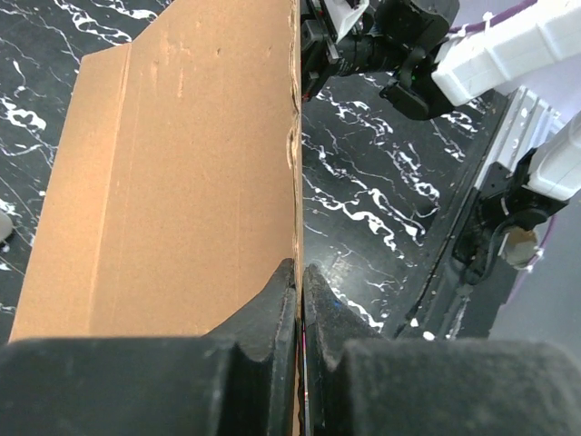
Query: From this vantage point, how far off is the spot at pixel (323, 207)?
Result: 55.8 cm
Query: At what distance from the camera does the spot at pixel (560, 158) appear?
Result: 44.0 cm
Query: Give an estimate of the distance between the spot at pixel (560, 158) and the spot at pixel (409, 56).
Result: 21.3 cm
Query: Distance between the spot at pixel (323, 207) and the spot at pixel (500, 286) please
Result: 31.0 cm
